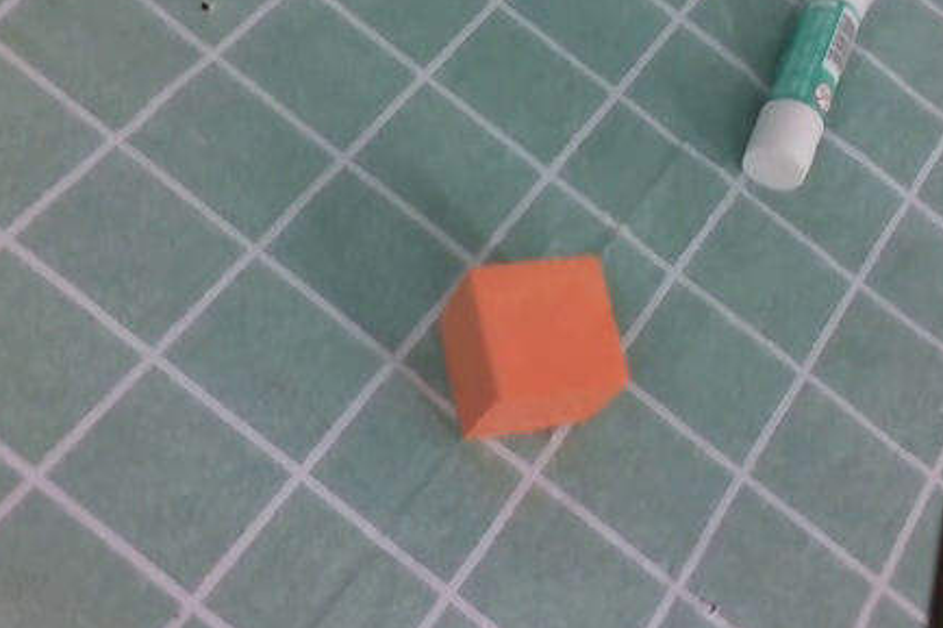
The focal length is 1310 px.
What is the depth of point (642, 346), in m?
0.39
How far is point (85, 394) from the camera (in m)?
0.33
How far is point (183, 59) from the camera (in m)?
0.38
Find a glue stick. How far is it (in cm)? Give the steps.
Pixel: (787, 133)
Edges: (779, 69), (834, 89)
Size in the image = √((834 − 779)² + (89 − 69)²) = 59 px
Real size ≈ 1.9 cm
Depth = focal length × real size / size in the image = 1310 × 1.9 / 59 = 42.2 cm
